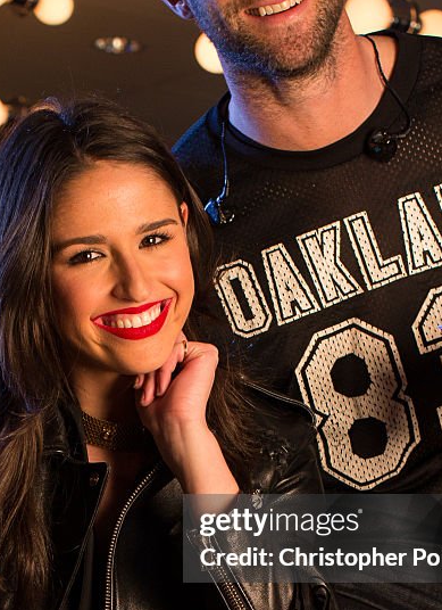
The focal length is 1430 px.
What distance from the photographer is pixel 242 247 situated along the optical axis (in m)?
2.04

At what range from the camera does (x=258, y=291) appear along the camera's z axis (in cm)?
201

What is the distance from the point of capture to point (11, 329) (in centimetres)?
178

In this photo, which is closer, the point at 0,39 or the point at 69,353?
the point at 69,353

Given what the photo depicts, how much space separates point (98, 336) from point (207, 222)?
28 centimetres

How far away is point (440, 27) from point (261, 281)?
129cm

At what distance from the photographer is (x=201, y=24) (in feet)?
6.88

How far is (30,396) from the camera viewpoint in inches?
70.0

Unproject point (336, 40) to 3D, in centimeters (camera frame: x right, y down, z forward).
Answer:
(16, -38, 204)

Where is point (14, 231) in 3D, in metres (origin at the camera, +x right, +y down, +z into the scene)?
(-0.26, -0.09, 1.78)

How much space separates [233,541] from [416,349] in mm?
438

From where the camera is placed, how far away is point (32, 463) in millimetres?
1723

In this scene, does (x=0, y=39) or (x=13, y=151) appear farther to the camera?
(x=0, y=39)

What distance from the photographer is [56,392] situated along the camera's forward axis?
1792 millimetres

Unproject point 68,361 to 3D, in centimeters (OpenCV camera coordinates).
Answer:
(-20, 7, 184)

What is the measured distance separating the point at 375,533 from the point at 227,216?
1.64ft

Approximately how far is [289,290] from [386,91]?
32cm

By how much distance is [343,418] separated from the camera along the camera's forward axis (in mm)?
1973

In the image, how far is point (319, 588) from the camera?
1.70 metres

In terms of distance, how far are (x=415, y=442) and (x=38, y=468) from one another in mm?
531

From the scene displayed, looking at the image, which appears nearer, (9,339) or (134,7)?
(9,339)
